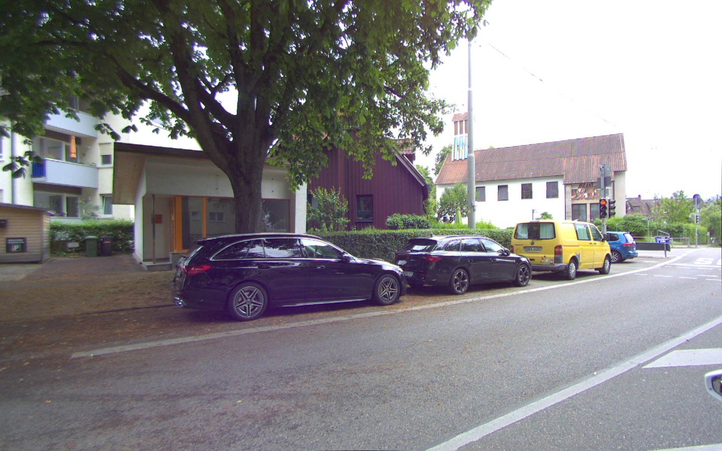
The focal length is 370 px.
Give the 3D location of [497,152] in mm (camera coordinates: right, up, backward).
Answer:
(21283, 11629, -58917)

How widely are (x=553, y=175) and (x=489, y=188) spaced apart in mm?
8704

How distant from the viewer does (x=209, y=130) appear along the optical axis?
9.00 metres

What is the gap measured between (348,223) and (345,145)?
8.77 m

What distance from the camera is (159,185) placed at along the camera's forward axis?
41.5 feet

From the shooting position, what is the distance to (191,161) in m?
12.8

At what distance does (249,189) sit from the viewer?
913 centimetres

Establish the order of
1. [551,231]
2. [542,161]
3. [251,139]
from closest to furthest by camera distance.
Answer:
[251,139] → [551,231] → [542,161]

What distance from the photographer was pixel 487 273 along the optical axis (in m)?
9.85

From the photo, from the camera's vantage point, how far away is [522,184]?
63.9m

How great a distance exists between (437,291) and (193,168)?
9.62 m

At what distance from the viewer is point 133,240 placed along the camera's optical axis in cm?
1717

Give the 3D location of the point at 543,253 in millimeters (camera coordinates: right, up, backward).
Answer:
(5928, -789, -12169)

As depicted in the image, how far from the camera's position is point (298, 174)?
1091cm

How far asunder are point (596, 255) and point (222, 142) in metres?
13.4

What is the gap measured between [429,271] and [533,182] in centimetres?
4954

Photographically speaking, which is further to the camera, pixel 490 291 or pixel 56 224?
pixel 56 224

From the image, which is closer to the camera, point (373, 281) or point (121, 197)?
point (373, 281)

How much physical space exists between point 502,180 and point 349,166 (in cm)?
4107

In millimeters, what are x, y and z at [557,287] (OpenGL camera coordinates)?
(5130, -1518, -9825)

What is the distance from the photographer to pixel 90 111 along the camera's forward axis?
6.70 meters

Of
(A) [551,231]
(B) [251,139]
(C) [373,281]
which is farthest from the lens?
(A) [551,231]
